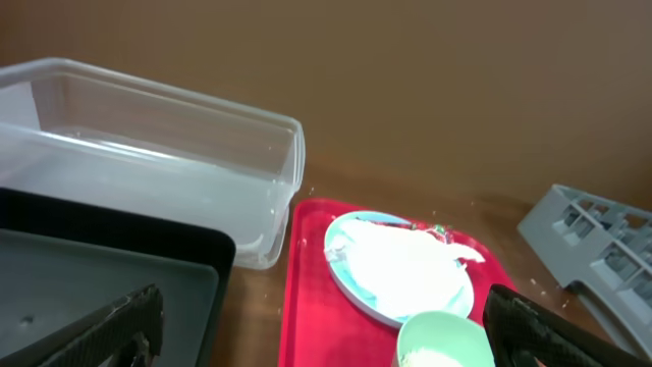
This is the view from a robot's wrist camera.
Q: Give the 3D distance separating point x=80, y=118 and point x=78, y=254.
A) 23.4 cm
B) 8.0 cm
C) 13.7 cm
D) 4.7 cm
A: A
Q: Which of point x=80, y=118 and point x=41, y=204 is the camera farther from?
A) point x=41, y=204
B) point x=80, y=118
A: B
Q: How much distance separates the camera from point x=622, y=114?
A) 60.0 cm
B) 29.7 cm
A: A
Q: Distance from point x=622, y=114 to point x=459, y=251?
A) 45.9 cm
B) 66.6 cm
C) 96.7 cm
D) 31.6 cm
A: A
Q: how about point x=188, y=260, is it farther than 20 cm from the camera
A) Yes
B) No
A: A
